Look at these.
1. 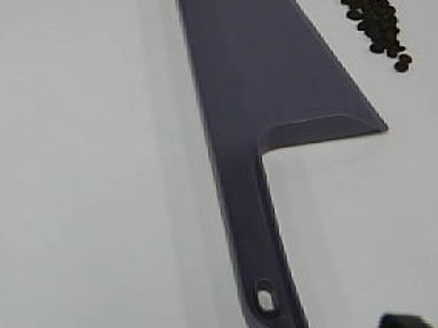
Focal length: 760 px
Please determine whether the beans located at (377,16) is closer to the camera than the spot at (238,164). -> No
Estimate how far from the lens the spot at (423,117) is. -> 50.7 centimeters
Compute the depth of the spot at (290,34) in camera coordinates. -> 54.1 centimeters
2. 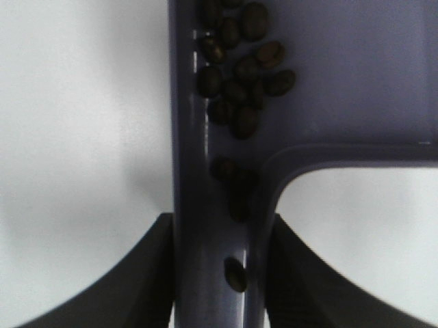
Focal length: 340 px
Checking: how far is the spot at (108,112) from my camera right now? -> 13.1 centimeters
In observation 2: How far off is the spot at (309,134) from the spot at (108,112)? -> 7.5 centimeters
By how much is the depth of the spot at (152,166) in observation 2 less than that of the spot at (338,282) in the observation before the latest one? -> 28.9 centimeters
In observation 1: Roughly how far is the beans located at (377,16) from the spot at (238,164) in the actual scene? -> 17.9 centimeters
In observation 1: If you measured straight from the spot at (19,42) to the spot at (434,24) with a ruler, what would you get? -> 30.6 centimeters
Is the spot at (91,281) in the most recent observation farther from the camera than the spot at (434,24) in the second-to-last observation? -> No
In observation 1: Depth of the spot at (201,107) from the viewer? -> 50.4 centimeters
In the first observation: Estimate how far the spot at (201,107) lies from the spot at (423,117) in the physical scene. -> 14.5 centimeters
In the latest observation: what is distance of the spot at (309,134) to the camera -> 11.5 centimeters
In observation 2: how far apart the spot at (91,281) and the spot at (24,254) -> 2.8 centimeters
